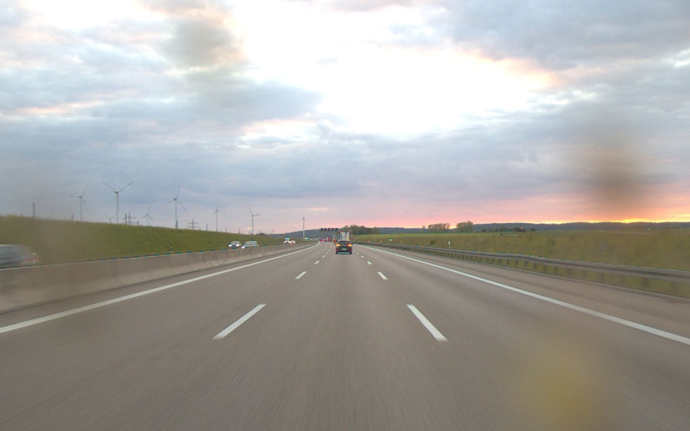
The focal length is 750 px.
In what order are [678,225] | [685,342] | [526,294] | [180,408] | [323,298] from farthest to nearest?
[678,225], [526,294], [323,298], [685,342], [180,408]

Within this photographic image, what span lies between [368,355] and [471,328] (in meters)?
3.67

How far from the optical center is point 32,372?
8790mm

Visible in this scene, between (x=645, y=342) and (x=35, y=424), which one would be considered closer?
(x=35, y=424)

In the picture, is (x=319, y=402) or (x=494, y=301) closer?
(x=319, y=402)

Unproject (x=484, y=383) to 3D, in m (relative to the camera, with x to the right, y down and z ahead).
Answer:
(1.51, 1.74, 8.11)

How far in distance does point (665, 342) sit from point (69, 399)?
8.80 m

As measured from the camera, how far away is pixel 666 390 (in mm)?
7760

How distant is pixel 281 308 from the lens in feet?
56.6

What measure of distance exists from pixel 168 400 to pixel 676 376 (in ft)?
18.7

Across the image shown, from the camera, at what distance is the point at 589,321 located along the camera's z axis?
14.7 metres

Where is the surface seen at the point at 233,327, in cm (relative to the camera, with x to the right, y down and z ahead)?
(-197, 189, 1336)

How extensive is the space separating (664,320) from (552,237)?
31028mm

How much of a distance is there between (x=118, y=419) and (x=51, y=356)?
3960mm

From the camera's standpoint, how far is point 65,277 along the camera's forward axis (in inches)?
733

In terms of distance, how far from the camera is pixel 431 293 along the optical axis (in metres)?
22.2

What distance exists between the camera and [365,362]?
9.60 meters

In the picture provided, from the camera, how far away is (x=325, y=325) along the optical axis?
13.7 meters

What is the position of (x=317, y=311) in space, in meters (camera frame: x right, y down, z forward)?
(-0.61, 2.01, 16.52)

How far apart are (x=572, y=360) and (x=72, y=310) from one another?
36.7 feet

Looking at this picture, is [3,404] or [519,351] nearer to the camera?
[3,404]

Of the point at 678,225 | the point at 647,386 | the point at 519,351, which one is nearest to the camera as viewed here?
the point at 647,386

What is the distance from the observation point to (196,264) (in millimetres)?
34595
